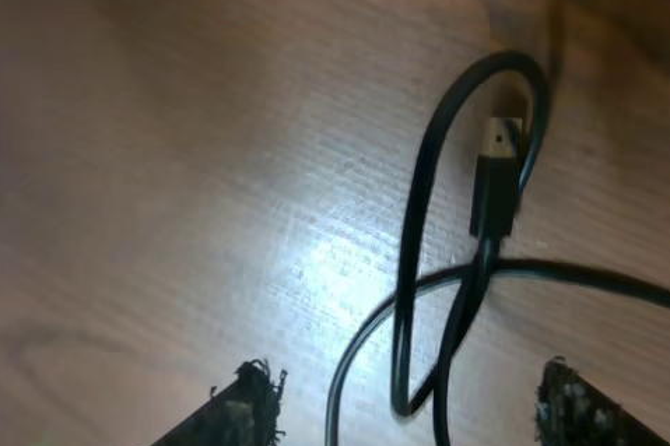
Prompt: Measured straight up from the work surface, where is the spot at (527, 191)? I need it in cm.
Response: 0.0 cm

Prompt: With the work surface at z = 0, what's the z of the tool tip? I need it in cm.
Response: 8.7 cm

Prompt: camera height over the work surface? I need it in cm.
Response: 16.3 cm

